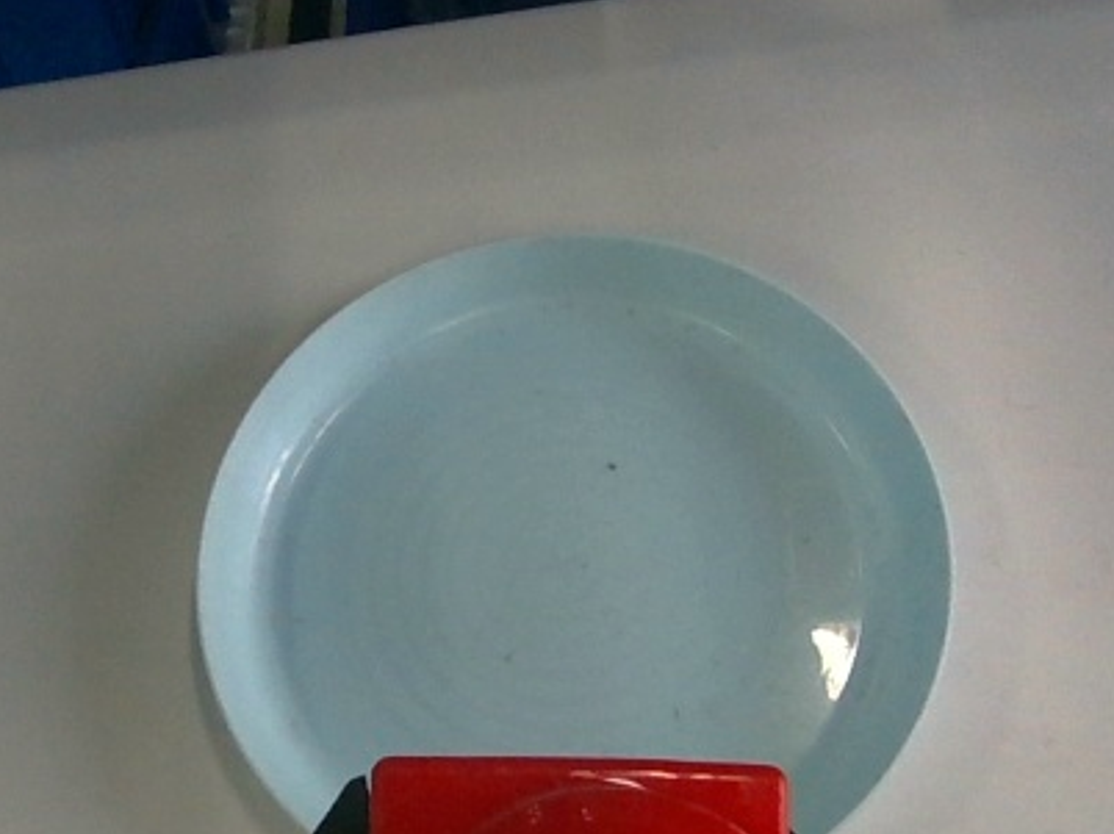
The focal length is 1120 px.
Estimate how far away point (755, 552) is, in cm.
28.3
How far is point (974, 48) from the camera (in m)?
0.348
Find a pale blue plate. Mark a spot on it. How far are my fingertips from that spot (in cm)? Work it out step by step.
Where the fingertips would meet: at (542, 821), depth ≈ 10.1 cm
Pale blue plate: at (577, 497), depth ≈ 29.5 cm
Ahead = object depth - fingertip depth = 29.5 - 10.1 = 19.4 cm
Right of the fingertips ≈ 2.7 cm
Down from the fingertips ≈ -4.2 cm
Distance = √(ahead² + right² + down²) = √(19.4² + 2.7² + (-4.2)²) = 20.0 cm
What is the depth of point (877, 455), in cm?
28.5
